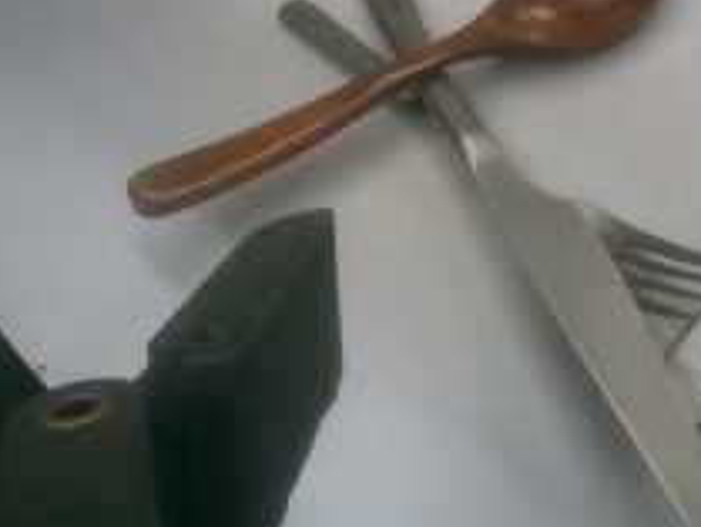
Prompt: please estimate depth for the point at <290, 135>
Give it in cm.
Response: Approx. 21.1 cm.

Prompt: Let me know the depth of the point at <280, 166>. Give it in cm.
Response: Approx. 23.6 cm.

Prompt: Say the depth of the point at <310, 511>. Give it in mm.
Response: Approx. 180 mm.

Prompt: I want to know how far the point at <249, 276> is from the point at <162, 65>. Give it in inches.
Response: Approx. 8.2 in.

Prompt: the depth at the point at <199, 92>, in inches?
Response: Approx. 10.3 in.

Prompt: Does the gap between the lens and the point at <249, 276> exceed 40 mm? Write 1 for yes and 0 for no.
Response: 1

